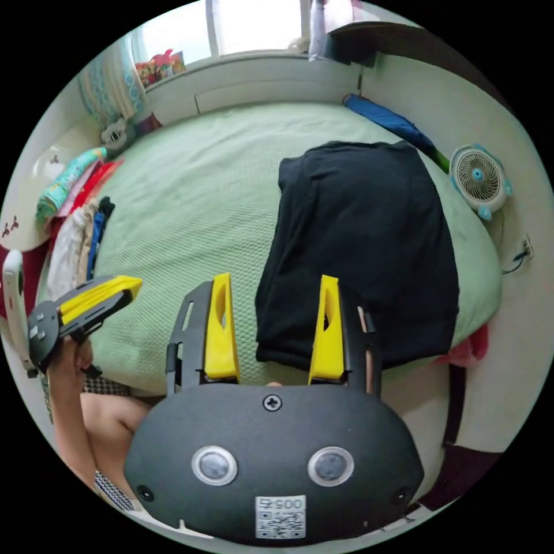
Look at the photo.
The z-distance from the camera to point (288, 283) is 19.5 cm.
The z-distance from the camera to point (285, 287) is 19.4 cm.
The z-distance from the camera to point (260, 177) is 32.4 cm.
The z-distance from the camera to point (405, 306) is 15.4 cm.
